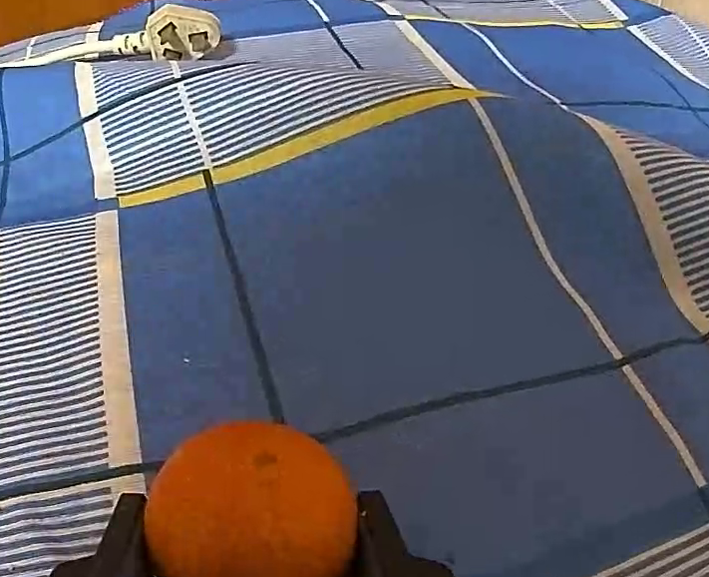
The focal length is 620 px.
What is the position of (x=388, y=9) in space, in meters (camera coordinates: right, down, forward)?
(0.026, -0.168, 0.345)

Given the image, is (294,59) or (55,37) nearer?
(294,59)

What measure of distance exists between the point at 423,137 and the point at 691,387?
4.54 inches

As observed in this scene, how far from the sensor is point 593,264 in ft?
0.611

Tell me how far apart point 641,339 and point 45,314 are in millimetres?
174

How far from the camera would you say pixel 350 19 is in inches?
13.09

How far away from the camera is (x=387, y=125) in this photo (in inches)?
8.06

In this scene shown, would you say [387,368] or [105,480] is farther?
[387,368]

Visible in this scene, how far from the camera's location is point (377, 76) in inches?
8.62

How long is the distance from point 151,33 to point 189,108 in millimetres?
89

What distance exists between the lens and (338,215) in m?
0.195

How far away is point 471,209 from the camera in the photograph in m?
0.195

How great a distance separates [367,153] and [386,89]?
0.091ft

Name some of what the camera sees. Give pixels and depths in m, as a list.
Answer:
- white plug [178, 35]: 0.272 m
- blue checked cloth [463, 270]: 0.181 m

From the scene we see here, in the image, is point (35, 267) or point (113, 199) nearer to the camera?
point (35, 267)

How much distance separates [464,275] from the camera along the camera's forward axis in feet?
0.590

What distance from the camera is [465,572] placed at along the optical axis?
11.5 centimetres

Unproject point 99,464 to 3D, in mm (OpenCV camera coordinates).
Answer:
(-57, 40, 126)
